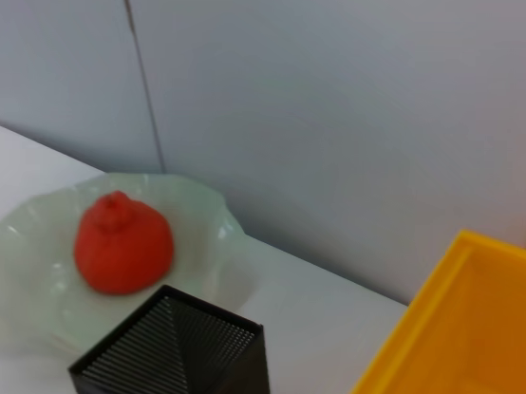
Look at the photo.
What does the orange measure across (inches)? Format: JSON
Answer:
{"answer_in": 3.2}
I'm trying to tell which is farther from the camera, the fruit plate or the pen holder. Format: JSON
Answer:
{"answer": "fruit plate"}
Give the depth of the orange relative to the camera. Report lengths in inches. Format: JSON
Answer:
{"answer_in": 18.2}
